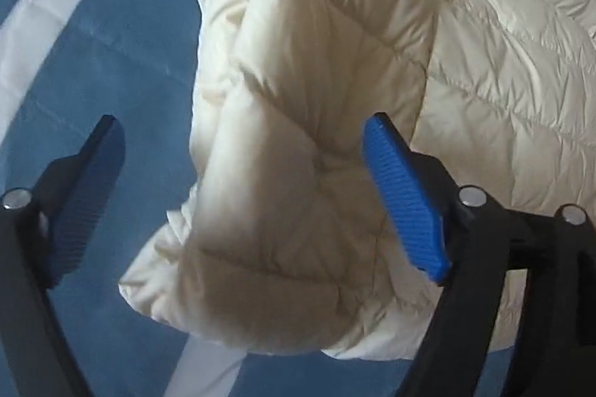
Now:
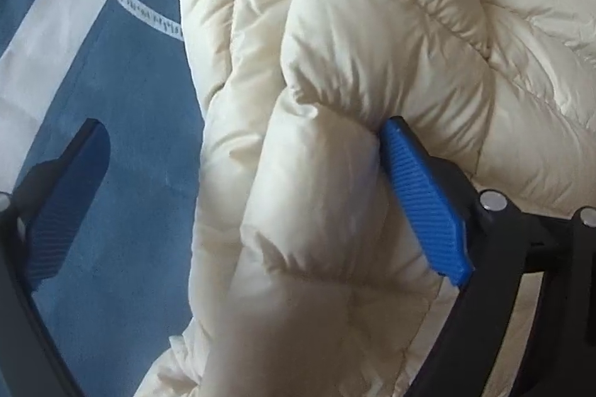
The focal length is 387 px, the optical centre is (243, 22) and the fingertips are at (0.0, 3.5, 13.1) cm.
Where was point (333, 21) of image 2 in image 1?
out of view
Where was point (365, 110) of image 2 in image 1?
out of view
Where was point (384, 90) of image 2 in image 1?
out of view
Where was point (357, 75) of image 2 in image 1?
out of view
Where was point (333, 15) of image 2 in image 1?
out of view
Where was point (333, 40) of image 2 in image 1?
out of view
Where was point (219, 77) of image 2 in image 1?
out of view
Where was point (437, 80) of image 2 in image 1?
out of view
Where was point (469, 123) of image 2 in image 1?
[416, 24]
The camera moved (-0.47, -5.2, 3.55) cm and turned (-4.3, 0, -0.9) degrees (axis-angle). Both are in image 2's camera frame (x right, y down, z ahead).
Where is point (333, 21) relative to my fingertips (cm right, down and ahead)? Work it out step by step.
Match in image 1: out of view, so can't triangulate
Estimated depth ≈ 11.6 cm
Right of the camera = (x − centre x) × depth / focal length = (333 − 243) × 11.6 / 387 = 2.7 cm
Down from the camera = (y − centre y) × depth / focal length = (21 − 22) × 11.6 / 387 = 0.0 cm
Offset = (right, down, depth) − fingertips = (2.7, 0.0, 11.6) − (0.0, 3.5, 13.1) = (2.7, -3.5, -1.5) cm
Would closing now pinch that exact spot? no
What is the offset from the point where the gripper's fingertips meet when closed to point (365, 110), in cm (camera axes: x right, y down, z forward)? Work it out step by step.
Match in image 1: out of view, so can't triangulate
Estimated depth ≈ 11.3 cm
Right of the camera ≈ 3.8 cm
Down from the camera ≈ 2.7 cm
Offset = (right, down, depth) − fingertips = (3.8, 2.7, 11.3) − (0.0, 3.5, 13.1) = (3.8, -0.8, -1.8) cm
Would closing now pinch that exact spot? maybe
